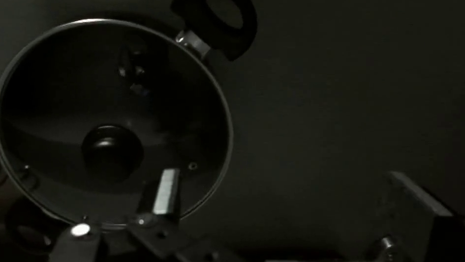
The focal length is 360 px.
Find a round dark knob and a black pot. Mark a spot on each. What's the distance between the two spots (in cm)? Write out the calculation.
Round dark knob: pixel (111, 144), depth ~ 33.8 cm
Black pot: pixel (111, 113), depth ~ 47.3 cm
Difference across the image ~ 5.5 cm
Depth difference = 47.3 - 33.8 = 13.5 cm
Distance = sqrt(difference across the image**2 + depth difference**2) = sqrt(5.5**2 + 13.5**2) = 14.6 cm
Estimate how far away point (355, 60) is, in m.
0.466
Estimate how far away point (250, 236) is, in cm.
60.7
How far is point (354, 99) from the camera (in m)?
0.493
